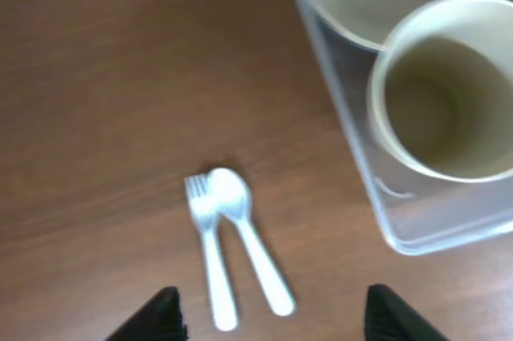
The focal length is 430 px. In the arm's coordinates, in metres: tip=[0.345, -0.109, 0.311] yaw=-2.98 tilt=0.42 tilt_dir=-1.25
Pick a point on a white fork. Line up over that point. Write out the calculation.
White fork: pixel (200, 200)
Where the gripper would land: (301, 179)
Offset right in the picture ≈ -0.099 m
Offset up in the picture ≈ -0.020 m
Picture right, in the arm's axes = (cos(yaw), sin(yaw)) = (cos(-2.98), sin(-2.98)) = (-0.987, -0.161)
Picture up, in the arm's axes = (-sin(yaw), cos(yaw)) = (0.161, -0.987)
Move = offset right * picture right + offset up * picture up = -0.099 * (-0.987, -0.161) + (-0.020) * (0.161, -0.987) = (0.094, 0.036) m
Goal = tip + move = (0.345, -0.109) + (0.094, 0.036) = (0.439, -0.073) m
Length of the move = sqrt(0.094^2 + 0.036^2) = 0.101 m
Lined up to begin with (within 0.02 m)? 0.101 >= 0.02, so no
